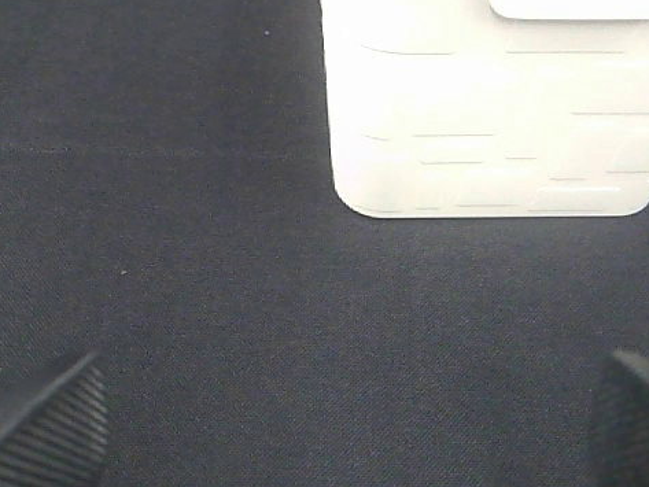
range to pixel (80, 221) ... 18in
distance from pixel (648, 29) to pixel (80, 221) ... 14in
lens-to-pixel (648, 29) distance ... 13in
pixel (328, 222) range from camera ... 18in
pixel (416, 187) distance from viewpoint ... 17in
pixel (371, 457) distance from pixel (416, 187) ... 6in
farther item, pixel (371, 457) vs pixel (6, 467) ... Pixel (371, 457)
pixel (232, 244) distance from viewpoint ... 17in
